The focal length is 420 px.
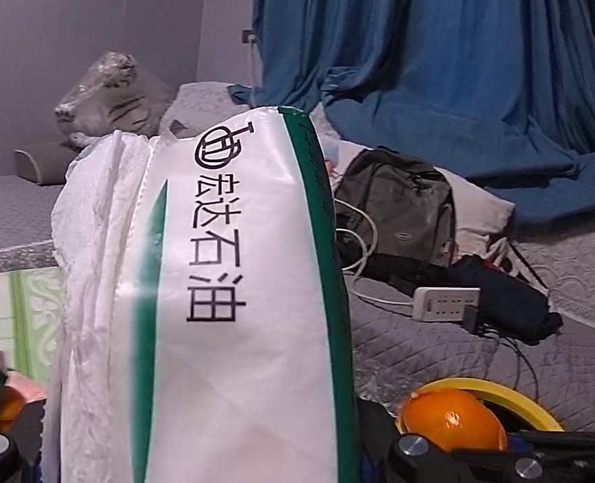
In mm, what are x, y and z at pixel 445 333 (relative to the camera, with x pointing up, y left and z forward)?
(-201, -343, 903)

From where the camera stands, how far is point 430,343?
0.876 meters

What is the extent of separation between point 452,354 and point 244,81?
6.284 feet

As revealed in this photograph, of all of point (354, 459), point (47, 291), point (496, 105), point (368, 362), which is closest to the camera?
point (354, 459)

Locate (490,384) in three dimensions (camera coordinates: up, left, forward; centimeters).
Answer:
(-20.2, -29.5, 55.3)

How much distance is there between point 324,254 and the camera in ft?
0.296

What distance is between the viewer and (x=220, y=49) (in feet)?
7.595

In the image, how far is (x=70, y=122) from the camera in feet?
5.332

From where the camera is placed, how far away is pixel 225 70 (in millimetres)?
2318

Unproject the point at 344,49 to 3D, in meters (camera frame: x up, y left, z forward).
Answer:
(0.868, -0.249, 1.786)

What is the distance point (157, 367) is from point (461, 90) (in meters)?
1.786

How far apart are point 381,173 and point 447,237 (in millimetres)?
301

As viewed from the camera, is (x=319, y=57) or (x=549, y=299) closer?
(x=549, y=299)

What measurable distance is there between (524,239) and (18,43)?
7.247 feet

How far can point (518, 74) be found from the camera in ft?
4.558

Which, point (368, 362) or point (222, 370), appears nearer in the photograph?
point (222, 370)

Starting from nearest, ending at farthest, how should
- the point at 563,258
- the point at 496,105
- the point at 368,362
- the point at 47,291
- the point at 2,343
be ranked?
the point at 2,343 < the point at 47,291 < the point at 368,362 < the point at 563,258 < the point at 496,105

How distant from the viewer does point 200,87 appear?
2081 mm

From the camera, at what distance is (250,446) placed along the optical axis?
0.221 feet

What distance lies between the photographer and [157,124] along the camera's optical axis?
79.56 inches

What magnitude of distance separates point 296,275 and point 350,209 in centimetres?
121.9

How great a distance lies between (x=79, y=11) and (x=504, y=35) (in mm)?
1945

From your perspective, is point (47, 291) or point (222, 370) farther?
point (47, 291)
